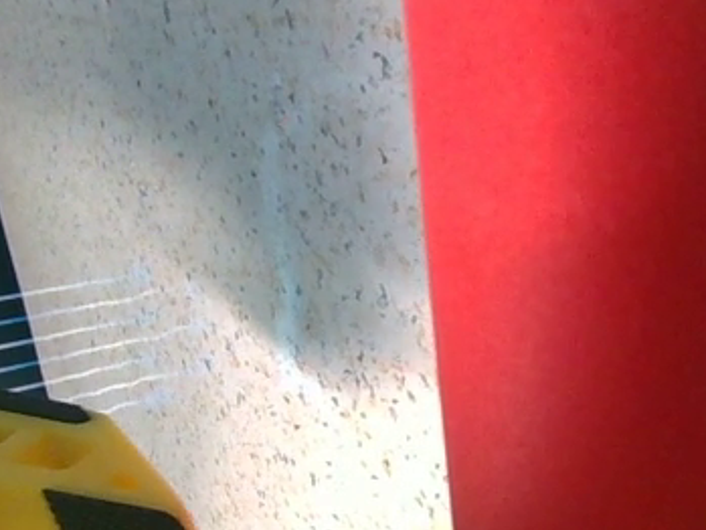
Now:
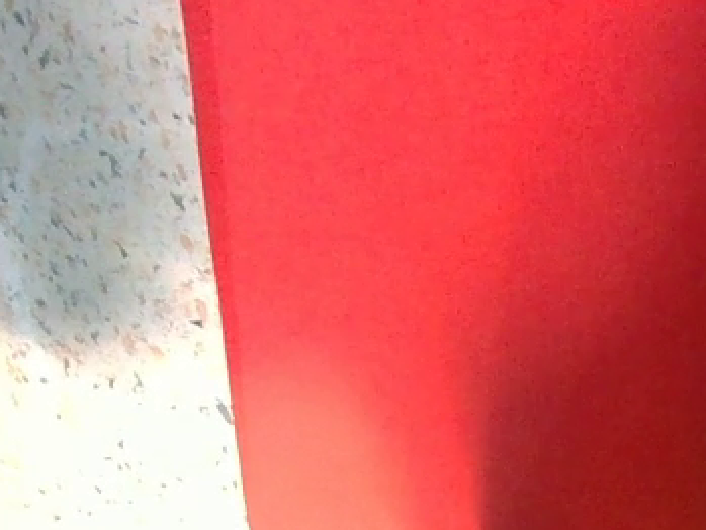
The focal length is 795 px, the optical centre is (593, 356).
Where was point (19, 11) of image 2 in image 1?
out of view
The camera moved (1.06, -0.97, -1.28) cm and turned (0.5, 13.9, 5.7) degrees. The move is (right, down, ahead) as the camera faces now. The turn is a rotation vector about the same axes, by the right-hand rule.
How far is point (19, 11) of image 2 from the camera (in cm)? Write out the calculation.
In image 1: out of view, so can't triangulate
Depth: about 13.3 cm
